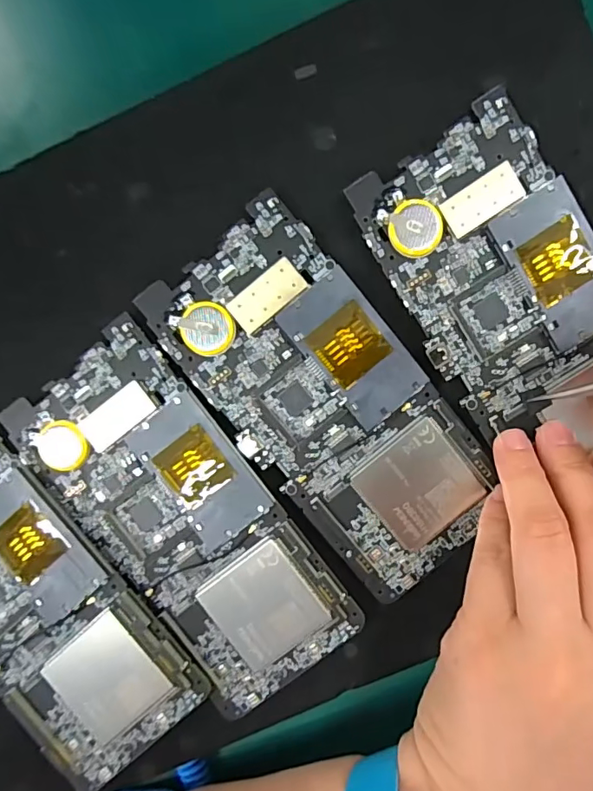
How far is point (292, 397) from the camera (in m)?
0.195
